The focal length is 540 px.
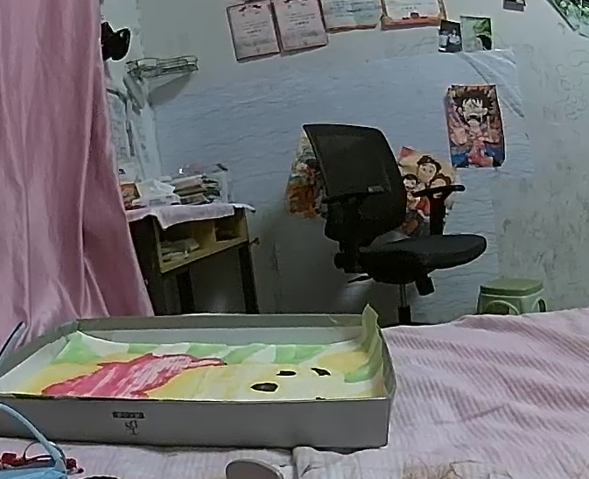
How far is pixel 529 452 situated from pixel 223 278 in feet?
7.072

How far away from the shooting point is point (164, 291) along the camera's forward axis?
1.268 m

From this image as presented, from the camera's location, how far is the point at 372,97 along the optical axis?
231.1cm

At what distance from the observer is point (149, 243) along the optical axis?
1.243 m

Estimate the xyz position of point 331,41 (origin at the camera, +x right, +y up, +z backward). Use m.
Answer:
(0.174, 0.901, -2.316)

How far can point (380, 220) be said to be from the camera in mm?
2095

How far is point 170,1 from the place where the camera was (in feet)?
7.855

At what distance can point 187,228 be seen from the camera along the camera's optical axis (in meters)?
1.735

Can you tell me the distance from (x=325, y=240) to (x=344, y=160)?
44.1cm

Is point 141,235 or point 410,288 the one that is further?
point 410,288

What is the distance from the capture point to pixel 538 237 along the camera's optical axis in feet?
7.338

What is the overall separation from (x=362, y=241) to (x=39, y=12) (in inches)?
53.75

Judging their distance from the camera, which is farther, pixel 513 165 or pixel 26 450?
pixel 513 165

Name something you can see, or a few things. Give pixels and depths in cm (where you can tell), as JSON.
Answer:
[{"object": "shallow grey box", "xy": [158, 420], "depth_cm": 34.6}, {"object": "desk", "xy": [193, 241]}]

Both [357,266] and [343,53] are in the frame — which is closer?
[357,266]

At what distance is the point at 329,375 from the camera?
1.584 feet

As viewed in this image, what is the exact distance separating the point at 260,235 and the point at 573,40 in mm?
1756

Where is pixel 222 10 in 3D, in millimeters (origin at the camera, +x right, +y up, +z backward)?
(-309, 1093, -2367)
